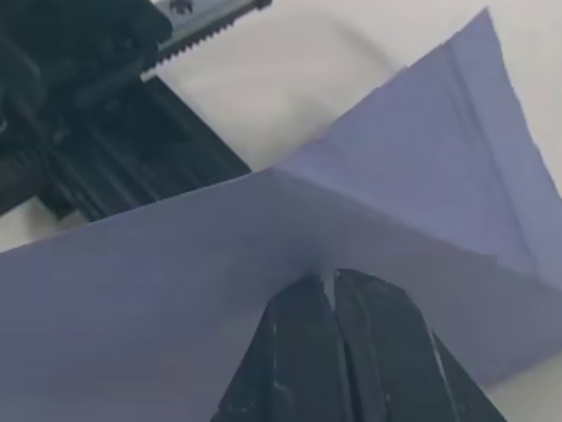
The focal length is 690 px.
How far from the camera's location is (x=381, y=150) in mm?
117

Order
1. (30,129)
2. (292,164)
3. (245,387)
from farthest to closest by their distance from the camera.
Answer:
1. (30,129)
2. (292,164)
3. (245,387)

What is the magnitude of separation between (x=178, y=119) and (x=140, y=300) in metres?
0.072

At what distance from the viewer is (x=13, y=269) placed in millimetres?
86

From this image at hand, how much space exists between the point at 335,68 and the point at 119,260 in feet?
0.560

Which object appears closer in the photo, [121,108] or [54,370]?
[54,370]

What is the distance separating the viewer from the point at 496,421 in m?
0.068

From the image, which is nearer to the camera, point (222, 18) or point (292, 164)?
point (292, 164)

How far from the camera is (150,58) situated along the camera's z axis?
0.491 feet

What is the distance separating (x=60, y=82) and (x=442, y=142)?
77 mm

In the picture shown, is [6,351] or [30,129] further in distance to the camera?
[30,129]

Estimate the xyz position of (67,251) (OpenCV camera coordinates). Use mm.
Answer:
(-28, 5, 89)

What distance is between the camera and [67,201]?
166 millimetres

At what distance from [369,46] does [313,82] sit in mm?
28

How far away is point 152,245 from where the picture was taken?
8.9cm

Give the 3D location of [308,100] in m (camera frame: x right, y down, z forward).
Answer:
(0.009, -0.038, 0.235)

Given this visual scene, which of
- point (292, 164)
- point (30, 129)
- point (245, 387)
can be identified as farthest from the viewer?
point (30, 129)

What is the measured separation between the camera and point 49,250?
0.088m

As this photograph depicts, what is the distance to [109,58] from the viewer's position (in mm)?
143

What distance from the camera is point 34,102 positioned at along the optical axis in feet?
0.459

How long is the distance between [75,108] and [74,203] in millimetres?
21

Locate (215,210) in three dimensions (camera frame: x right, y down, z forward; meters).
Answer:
(-0.008, 0.000, 0.088)
